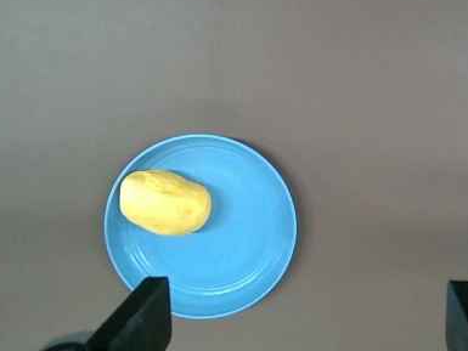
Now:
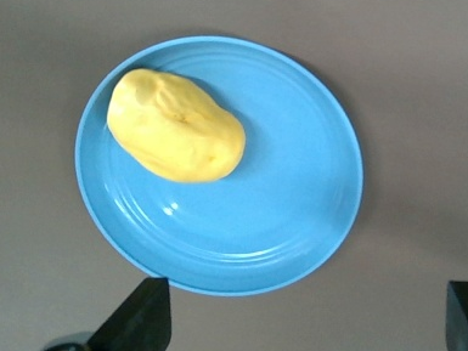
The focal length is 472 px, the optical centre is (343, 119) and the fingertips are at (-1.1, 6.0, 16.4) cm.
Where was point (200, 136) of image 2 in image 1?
[178, 198]
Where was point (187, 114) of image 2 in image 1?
[167, 187]
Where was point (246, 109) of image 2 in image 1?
[208, 180]
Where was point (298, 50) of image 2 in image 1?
[232, 133]
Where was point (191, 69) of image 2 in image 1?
[167, 164]
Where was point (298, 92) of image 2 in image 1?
[241, 161]
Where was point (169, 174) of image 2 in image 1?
[164, 229]
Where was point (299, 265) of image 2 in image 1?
[264, 285]
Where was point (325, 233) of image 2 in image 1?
[278, 258]
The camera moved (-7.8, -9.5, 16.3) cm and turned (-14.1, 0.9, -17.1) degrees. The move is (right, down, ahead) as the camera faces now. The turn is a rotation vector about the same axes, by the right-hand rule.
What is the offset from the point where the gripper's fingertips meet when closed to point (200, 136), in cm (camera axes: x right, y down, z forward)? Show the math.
Match in image 1: (178, 198)
Lens distortion: small
Without the rotation = (178, 198) rotated by (14.1, -0.9, 17.1) degrees = (171, 29)
Disparity in y = 29 - 136 = -107 px
Pixels from centre = 29 - 119 = -90 px
Depth = (focal length * move down - pixels from centre * move ahead) / disparity = (472 * (-9.5) - (-90) * 16.3) / (-107) = (-4484 - (-1467)) / (-107) = -3017 / (-107) = 28.2 cm
Right of the camera = (x - centre x) * depth / focal length = (200 - 343) * 28.2 / 472 = -8.5 cm
Down from the camera = (y - centre y) * depth / focal length = (136 - 119) * 28.2 / 472 = 1.0 cm
From the fingertips = (right, down, depth) - fingertips = (-8.5, 1.0, 28.2) - (-1.1, 6.0, 16.4) = (-7.4, -5.0, 11.8) cm
Would the fingertips close on that exact spot? no
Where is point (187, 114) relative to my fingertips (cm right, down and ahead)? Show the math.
Match in image 1: (167, 187)
Lens distortion: small
Without the rotation = (167, 187) rotated by (14.1, -0.9, 17.1) degrees = (162, 15)
Disparity in y = 15 - 114 = -99 px
Pixels from centre = 15 - 119 = -104 px
Depth = (focal length * move down - pixels from centre * move ahead) / disparity = (472 * (-9.5) - (-104) * 16.3) / (-99) = (-4484 - (-1695.2)) / (-99) = -2788.8 / (-99) = 28.2 cm
Right of the camera = (x - centre x) * depth / focal length = (187 - 343) * 28.2 / 472 = -9.3 cm
Down from the camera = (y - centre y) * depth / focal length = (114 - 119) * 28.2 / 472 = -0.3 cm
From the fingertips = (right, down, depth) - fingertips = (-9.3, -0.3, 28.2) - (-1.1, 6.0, 16.4) = (-8.2, -6.3, 11.8) cm
Would the fingertips close on that exact spot? no
